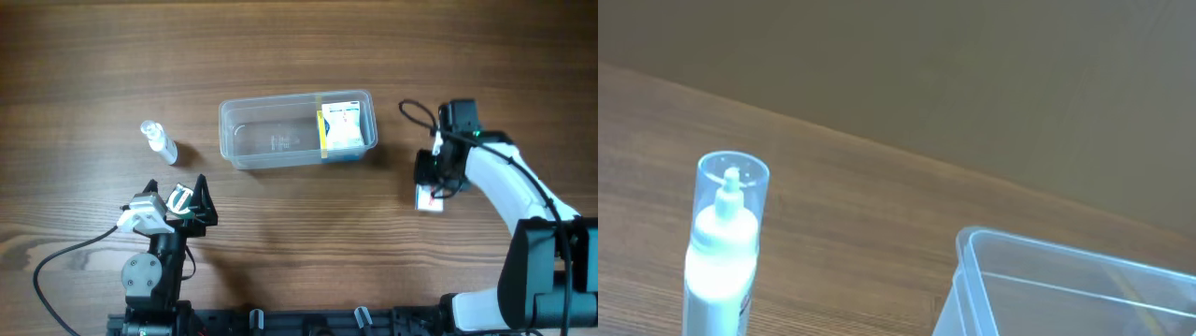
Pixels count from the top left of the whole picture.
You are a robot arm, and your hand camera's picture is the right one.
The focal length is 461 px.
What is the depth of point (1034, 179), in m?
0.642
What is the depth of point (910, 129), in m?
0.599
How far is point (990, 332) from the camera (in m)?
0.224
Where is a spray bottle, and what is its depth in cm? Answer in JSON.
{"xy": [722, 297], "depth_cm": 19.7}
